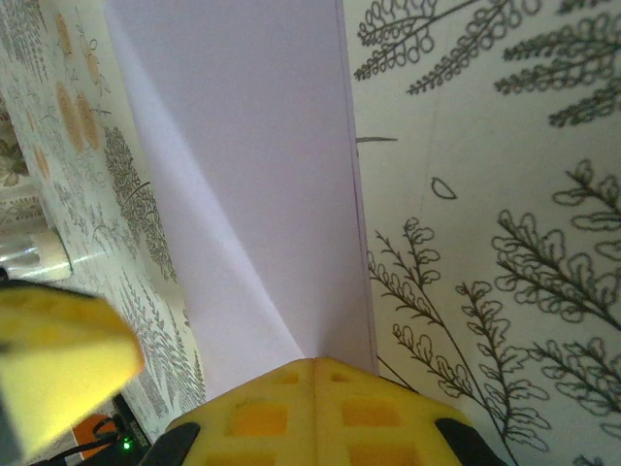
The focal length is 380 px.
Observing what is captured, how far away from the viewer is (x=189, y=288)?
5.89 inches

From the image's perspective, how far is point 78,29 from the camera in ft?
0.508

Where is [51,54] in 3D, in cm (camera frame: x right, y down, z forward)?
(-14.0, -9.5, 20.1)

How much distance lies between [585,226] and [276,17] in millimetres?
59

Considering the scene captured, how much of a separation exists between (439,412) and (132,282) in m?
0.207

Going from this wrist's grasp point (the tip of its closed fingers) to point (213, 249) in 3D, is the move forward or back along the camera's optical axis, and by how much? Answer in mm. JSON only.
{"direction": "forward", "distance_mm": 26}

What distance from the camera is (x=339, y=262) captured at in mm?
76

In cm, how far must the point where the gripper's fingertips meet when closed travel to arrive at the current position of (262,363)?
3.2

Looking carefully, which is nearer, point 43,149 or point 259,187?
point 259,187

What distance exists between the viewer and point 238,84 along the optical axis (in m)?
0.082

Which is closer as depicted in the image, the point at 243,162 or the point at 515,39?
the point at 515,39

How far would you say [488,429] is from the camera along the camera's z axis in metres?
0.061

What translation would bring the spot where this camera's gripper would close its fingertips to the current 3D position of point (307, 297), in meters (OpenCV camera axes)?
(-0.003, -0.021, -0.005)

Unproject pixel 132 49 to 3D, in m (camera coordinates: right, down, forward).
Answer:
(-0.057, -0.058, 0.119)

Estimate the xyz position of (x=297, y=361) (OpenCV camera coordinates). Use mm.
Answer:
(-4, 30, 88)

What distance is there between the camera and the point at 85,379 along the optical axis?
0.123 m

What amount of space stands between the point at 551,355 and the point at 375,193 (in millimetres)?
34

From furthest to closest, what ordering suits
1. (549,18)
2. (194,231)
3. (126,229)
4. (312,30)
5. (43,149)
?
(43,149) > (126,229) > (194,231) > (312,30) > (549,18)

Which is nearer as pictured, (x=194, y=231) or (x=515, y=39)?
(x=515, y=39)

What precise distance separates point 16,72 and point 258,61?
0.347 meters

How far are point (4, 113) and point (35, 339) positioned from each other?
557mm

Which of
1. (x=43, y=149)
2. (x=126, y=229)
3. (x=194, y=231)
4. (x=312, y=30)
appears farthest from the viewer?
(x=43, y=149)

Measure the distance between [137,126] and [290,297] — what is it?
0.299ft

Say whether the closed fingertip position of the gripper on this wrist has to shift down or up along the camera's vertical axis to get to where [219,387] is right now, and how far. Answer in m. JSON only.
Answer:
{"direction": "down", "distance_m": 0.031}

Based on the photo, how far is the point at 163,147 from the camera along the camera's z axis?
0.125 metres

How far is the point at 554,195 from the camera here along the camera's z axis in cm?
4.3

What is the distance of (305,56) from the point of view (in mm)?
65
